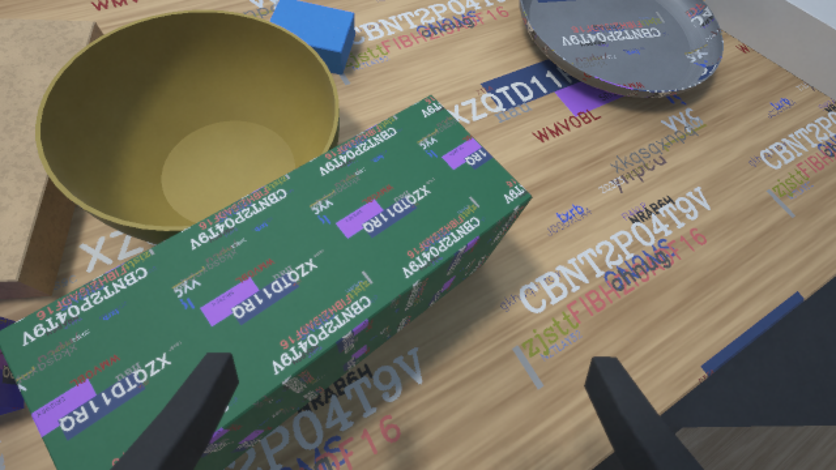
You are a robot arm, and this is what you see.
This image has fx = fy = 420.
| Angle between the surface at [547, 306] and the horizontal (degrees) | 0 |
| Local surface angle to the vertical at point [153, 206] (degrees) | 49 |
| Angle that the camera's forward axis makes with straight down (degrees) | 26 |
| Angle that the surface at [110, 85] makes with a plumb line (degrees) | 12 |
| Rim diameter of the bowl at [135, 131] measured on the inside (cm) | 15.3 |
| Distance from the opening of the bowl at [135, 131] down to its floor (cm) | 6.6 |
